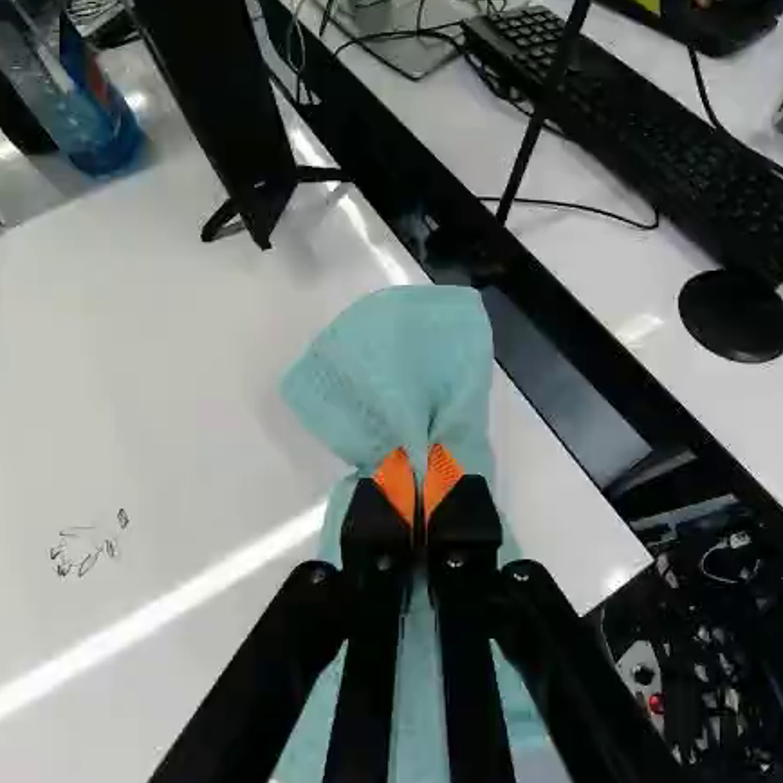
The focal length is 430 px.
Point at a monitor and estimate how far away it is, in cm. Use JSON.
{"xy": [210, 85], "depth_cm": 24.5}
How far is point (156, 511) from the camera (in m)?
0.305
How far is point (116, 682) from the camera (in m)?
0.262
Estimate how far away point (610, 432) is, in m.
0.343
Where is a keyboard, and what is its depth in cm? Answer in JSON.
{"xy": [652, 139], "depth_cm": 40.3}
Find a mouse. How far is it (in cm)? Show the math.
Position in the image: (736, 316)
Opposite edges: (697, 276), (777, 357)
Size in the image = sqrt((777 - 697)**2 + (357 - 276)**2) = 114 px
Actual size ~ 8.9 cm
Distance from the camera = focal length * actual size / size in the image = 430 * 8.9 / 114 = 33.6 cm
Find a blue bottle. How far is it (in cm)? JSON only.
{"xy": [65, 101], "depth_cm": 38.4}
